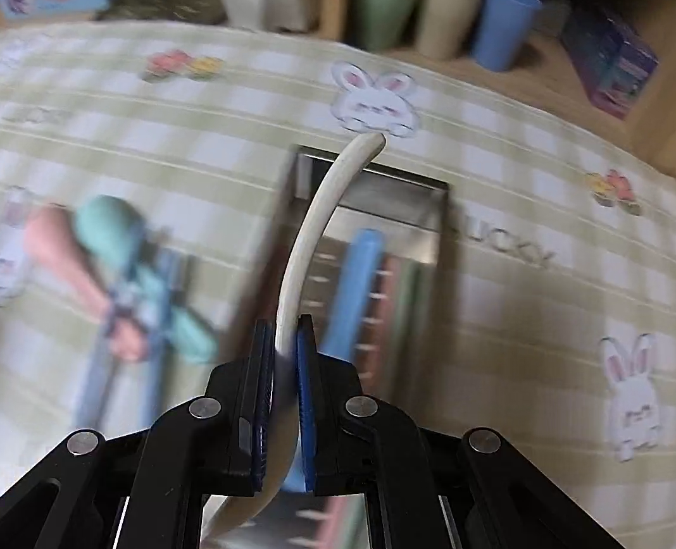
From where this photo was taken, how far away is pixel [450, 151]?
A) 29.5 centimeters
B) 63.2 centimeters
A
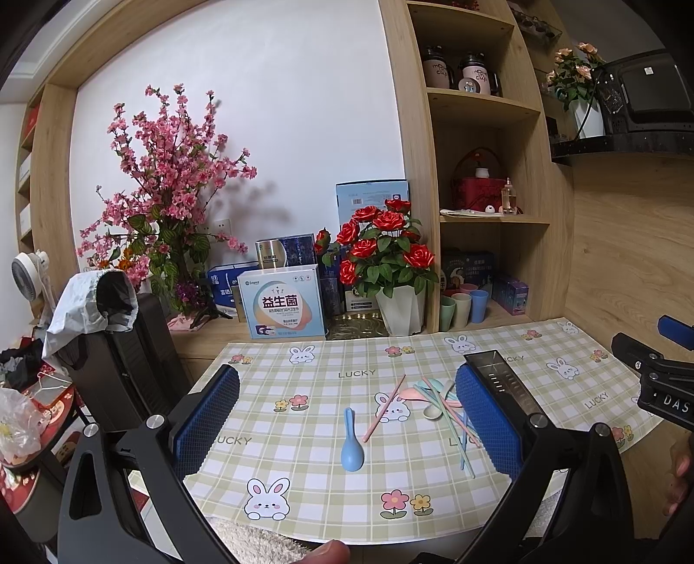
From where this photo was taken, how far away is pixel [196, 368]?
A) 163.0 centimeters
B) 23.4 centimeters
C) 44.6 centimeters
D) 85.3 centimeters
D
